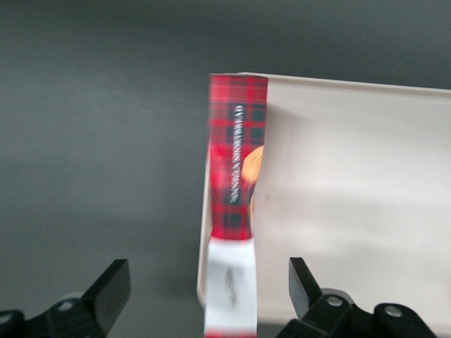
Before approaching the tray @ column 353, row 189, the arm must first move 151mm right and 11mm up.
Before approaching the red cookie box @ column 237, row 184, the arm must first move 19mm right and 39mm up.
